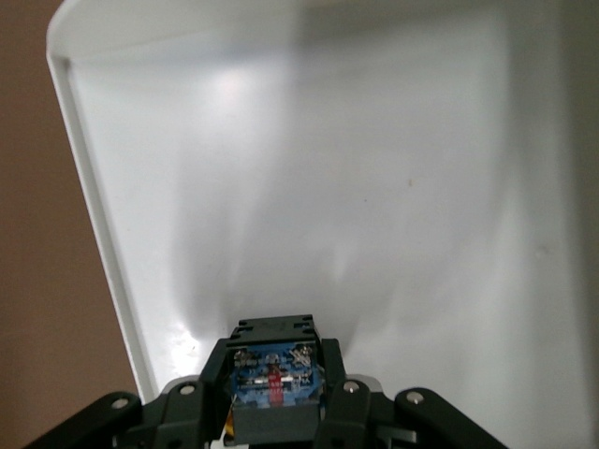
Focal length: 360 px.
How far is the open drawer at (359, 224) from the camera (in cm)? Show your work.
True size ≈ 23.4 cm
Edges: (93, 224), (570, 224)
Size in pixels = 570 - 93 = 477 px
Distance from the camera = focal length · true size / size in pixels = 360 · 23.4 / 477 = 17.7 cm
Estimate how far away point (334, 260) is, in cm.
18.3
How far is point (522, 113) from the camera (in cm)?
17.3
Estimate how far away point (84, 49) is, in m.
0.163
